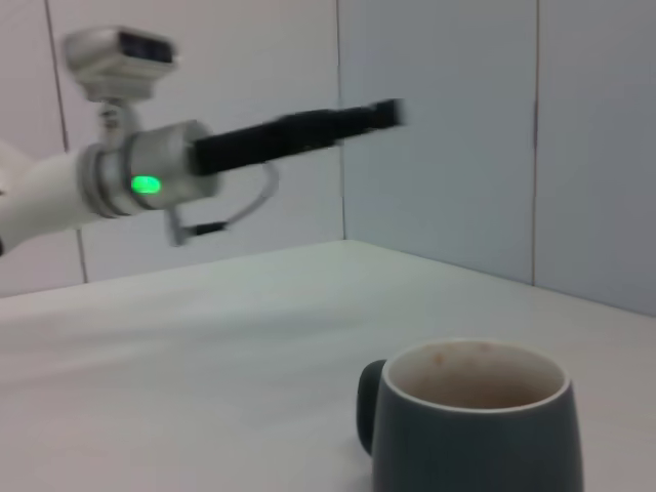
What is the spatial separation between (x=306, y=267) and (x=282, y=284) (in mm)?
93

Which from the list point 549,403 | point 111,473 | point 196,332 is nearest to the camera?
point 549,403

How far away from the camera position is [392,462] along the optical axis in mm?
274

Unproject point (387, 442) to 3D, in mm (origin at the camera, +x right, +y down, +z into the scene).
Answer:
(23, 86, 276)

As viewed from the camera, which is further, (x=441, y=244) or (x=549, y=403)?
(x=441, y=244)

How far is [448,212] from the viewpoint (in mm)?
817

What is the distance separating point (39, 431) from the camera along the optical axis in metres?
0.433

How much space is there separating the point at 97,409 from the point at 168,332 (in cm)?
16.6

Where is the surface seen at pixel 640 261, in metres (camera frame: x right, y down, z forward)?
(0.292, 0.014, 0.600)

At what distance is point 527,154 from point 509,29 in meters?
0.137

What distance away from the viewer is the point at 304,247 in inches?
39.29

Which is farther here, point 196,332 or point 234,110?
point 234,110

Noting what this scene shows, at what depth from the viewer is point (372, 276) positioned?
0.800 m

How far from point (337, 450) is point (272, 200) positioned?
0.606 metres

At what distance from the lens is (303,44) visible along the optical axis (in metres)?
0.923

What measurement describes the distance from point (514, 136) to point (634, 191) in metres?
0.156

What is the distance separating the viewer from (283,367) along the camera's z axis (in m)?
0.520

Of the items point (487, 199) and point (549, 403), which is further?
point (487, 199)

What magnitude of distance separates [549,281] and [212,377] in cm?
39.5

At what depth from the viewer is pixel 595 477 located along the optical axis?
0.348 meters

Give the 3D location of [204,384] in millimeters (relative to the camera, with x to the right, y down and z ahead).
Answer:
(-104, 109, 494)

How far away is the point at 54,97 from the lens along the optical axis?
0.767 m

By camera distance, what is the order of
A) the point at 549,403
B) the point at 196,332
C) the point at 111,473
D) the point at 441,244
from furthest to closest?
the point at 441,244, the point at 196,332, the point at 111,473, the point at 549,403
